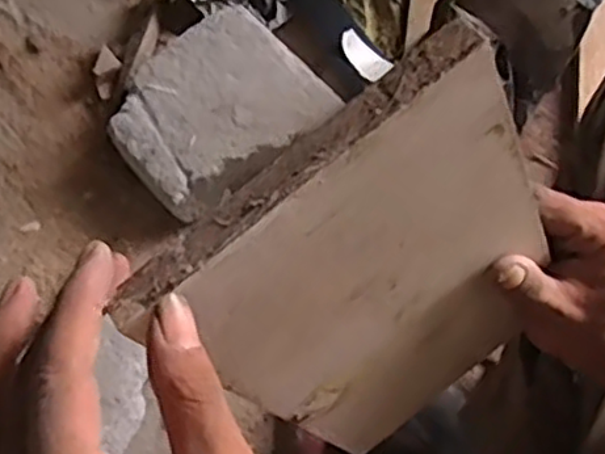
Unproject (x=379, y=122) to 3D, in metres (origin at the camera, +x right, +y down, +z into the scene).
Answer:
(0.025, -0.033, 0.257)

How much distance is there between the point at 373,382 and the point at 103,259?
187 mm

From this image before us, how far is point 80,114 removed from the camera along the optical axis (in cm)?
87.7

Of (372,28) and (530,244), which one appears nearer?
(530,244)

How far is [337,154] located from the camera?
25.8cm

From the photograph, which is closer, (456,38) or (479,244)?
(456,38)

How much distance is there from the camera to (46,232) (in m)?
0.833

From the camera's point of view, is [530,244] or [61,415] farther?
[530,244]

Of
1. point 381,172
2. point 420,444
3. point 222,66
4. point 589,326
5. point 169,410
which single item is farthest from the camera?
point 222,66

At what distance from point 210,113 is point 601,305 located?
0.504m

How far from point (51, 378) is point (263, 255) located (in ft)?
0.253

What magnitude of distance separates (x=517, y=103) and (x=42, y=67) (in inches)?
20.14

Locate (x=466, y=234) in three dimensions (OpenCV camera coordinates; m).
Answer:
(0.070, 0.003, 0.345)

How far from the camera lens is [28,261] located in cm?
82.1

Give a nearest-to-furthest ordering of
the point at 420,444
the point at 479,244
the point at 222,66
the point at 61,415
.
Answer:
1. the point at 61,415
2. the point at 479,244
3. the point at 420,444
4. the point at 222,66

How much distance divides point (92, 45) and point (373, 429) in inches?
24.53

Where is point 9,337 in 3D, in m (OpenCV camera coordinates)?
(-0.097, 0.037, 0.272)

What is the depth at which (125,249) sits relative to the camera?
83.3 cm

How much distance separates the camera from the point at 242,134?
806 mm

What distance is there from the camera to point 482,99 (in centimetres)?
27.6

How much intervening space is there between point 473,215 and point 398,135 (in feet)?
0.279

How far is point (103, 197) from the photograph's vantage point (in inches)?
33.22

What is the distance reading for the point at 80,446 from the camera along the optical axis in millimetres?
226
